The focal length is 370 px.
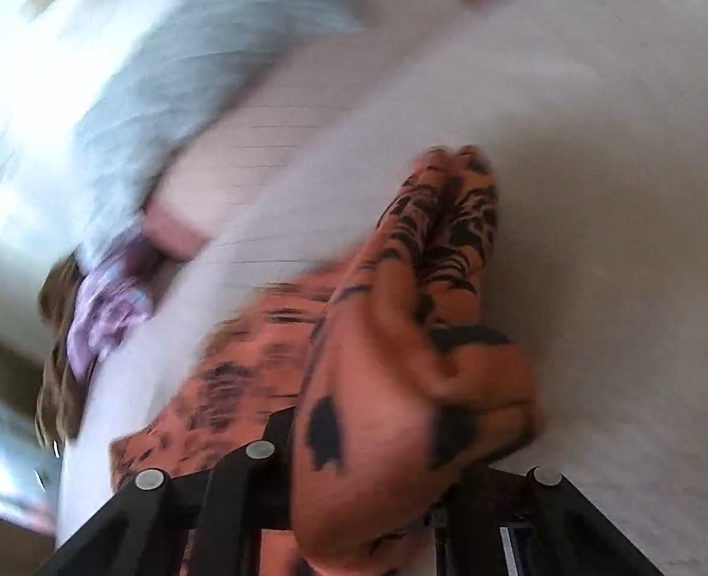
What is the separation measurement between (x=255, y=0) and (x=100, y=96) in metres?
0.42

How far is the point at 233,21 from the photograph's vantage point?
0.41 m

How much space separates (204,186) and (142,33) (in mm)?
439

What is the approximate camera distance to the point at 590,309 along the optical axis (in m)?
0.17

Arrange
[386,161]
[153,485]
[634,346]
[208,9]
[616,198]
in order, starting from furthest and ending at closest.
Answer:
[208,9] → [386,161] → [616,198] → [634,346] → [153,485]

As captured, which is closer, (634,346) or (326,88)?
(634,346)

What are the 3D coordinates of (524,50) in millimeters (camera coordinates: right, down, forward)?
(193, -262, 315)

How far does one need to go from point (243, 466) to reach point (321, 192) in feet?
1.24

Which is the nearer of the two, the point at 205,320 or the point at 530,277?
the point at 530,277

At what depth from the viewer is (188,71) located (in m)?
0.42

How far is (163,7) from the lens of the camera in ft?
1.77

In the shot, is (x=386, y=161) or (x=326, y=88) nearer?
(x=386, y=161)

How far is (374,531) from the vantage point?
6.2cm

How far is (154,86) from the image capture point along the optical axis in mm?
440

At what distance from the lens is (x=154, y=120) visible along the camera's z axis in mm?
449

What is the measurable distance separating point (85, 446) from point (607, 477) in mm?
792

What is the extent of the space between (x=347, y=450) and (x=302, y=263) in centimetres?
30.6

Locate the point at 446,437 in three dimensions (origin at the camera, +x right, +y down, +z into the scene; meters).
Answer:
(0.017, 0.027, 0.061)

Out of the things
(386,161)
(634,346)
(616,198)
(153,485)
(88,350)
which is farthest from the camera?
(88,350)

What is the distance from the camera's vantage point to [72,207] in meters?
0.51

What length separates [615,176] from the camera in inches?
7.48

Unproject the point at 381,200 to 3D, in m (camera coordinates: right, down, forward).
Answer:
(0.025, -0.082, 0.336)

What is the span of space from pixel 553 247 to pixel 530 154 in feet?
0.30
